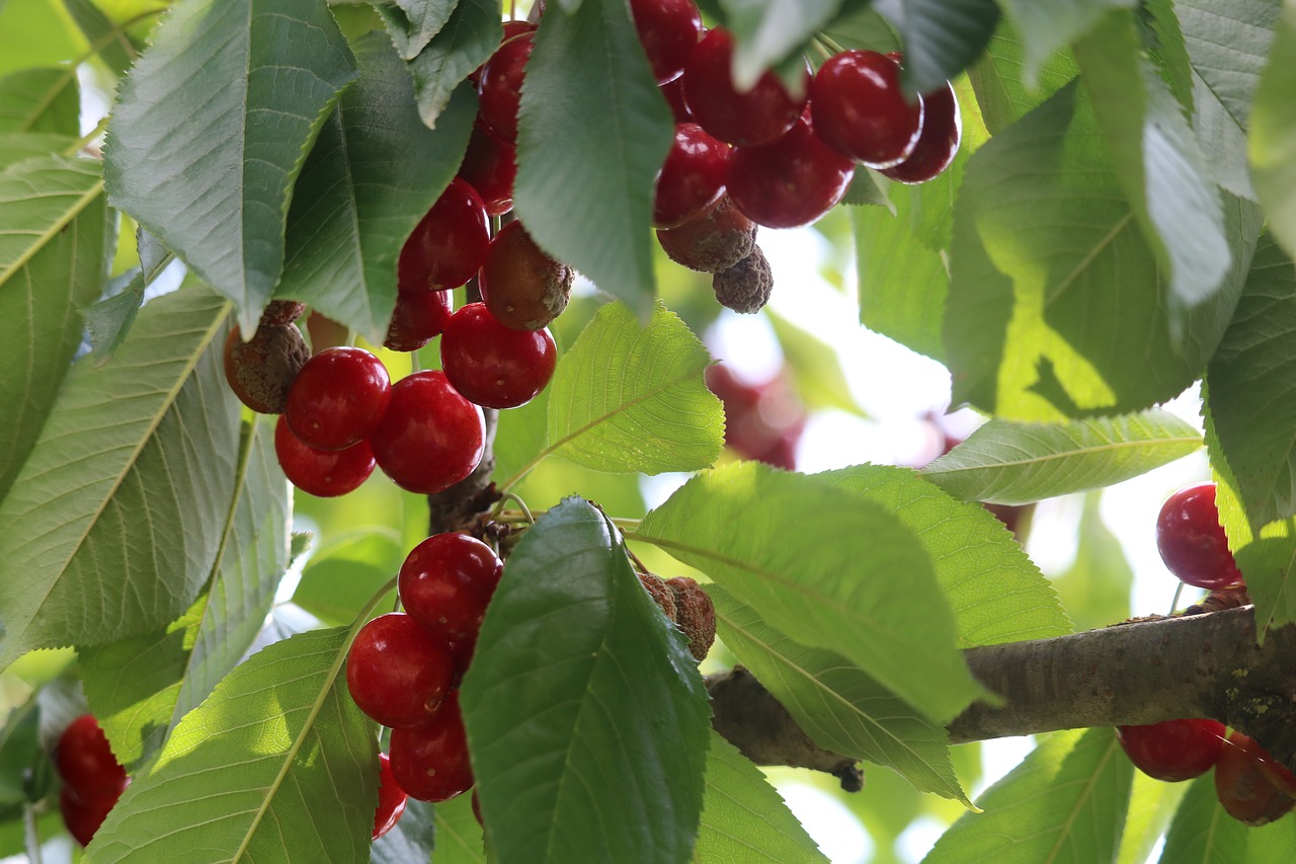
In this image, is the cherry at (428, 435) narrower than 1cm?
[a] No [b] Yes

[a]

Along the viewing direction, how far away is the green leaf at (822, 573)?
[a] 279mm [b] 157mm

[a]

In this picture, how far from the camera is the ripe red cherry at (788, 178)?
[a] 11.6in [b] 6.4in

[a]

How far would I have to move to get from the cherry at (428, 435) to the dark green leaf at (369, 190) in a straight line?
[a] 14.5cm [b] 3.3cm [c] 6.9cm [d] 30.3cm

[c]

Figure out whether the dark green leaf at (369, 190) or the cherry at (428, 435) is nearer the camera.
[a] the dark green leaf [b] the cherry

[a]

